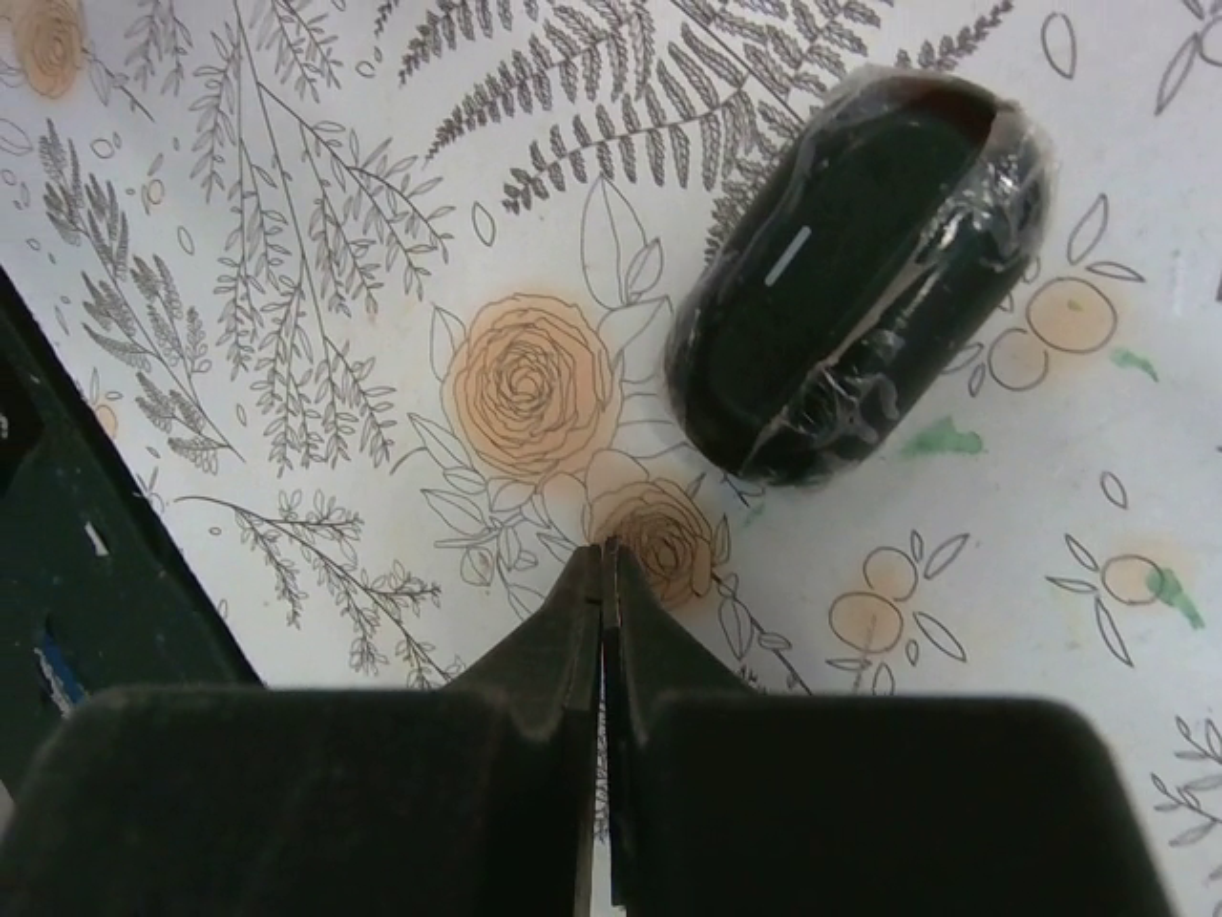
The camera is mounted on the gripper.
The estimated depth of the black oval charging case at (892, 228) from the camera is 0.103 m.
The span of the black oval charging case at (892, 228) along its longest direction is 0.064 m.
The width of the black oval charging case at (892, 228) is 0.037 m.
